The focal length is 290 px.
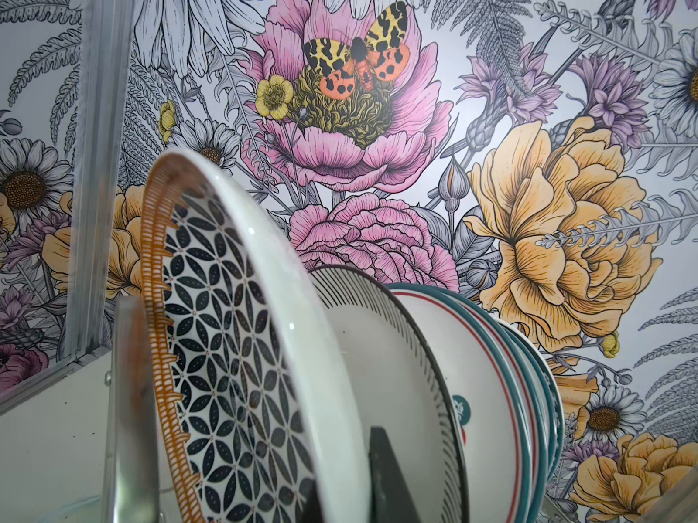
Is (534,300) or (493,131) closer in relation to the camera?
(493,131)

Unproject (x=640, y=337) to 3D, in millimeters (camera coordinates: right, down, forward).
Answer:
(497, 121, 478)

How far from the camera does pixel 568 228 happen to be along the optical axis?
46.0 centimetres

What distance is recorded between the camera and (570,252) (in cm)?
46.7

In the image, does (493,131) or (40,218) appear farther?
(40,218)

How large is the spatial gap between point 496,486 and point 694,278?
1.805ft

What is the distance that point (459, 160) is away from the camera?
0.463 metres

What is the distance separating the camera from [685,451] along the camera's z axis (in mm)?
510

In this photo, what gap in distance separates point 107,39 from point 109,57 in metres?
0.021

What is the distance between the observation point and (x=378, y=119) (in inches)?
18.38

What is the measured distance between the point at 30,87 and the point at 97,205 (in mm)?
176

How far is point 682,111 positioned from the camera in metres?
0.406

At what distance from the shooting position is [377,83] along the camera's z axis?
1.496ft

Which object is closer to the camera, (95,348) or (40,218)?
(40,218)

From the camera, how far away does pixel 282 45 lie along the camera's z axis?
0.462 meters

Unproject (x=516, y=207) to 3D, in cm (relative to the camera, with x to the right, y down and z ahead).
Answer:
(26.8, -7.9, 46.5)

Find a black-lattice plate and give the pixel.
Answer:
[227, 325]

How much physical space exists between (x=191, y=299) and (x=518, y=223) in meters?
0.476
